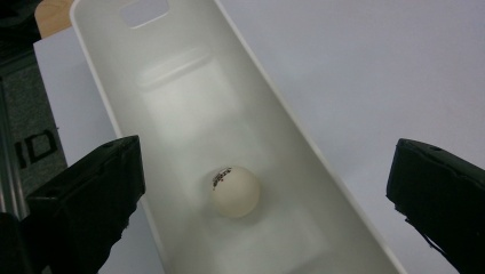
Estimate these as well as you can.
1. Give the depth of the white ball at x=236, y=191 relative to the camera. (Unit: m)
Roughly 0.184 meters from the viewpoint.
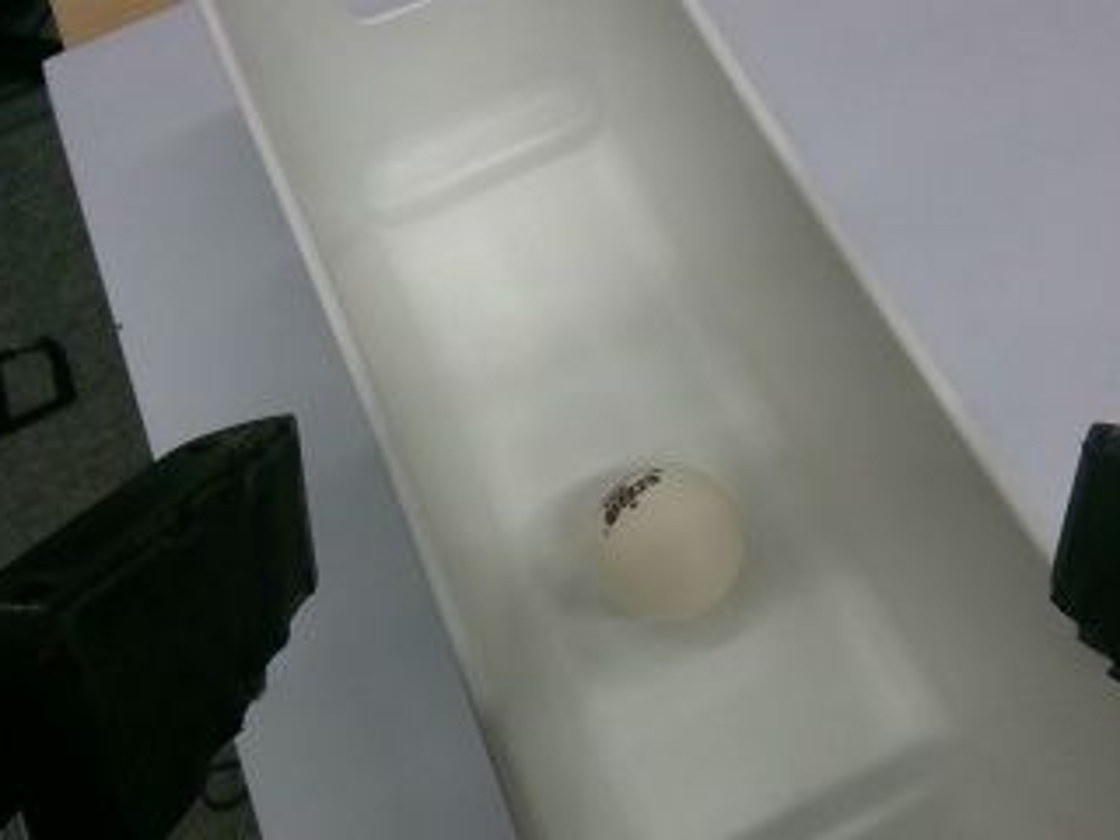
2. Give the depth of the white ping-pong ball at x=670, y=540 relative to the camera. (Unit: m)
Roughly 0.184 meters from the viewpoint.
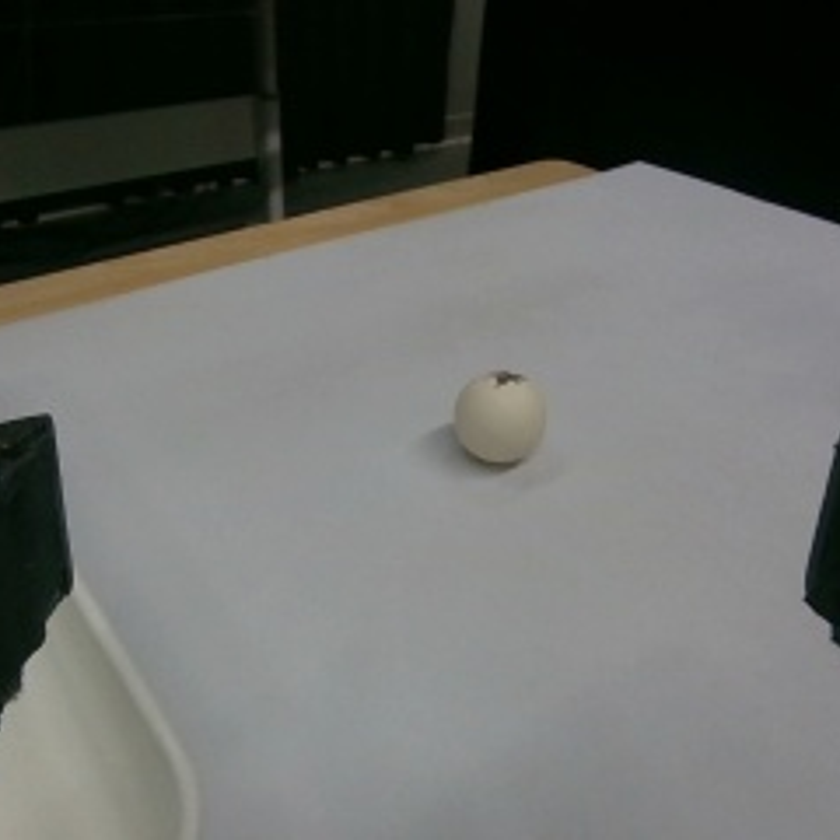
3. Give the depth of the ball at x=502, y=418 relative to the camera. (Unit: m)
Roughly 0.318 meters from the viewpoint.
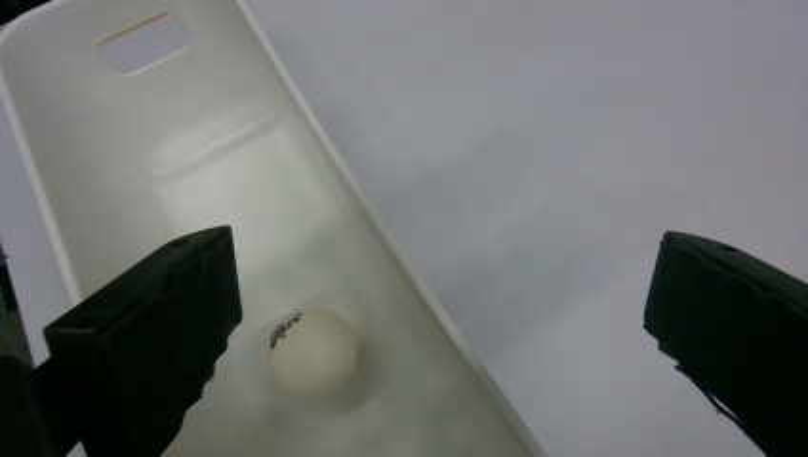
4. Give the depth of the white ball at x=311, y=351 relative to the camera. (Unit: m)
Roughly 0.173 meters from the viewpoint.
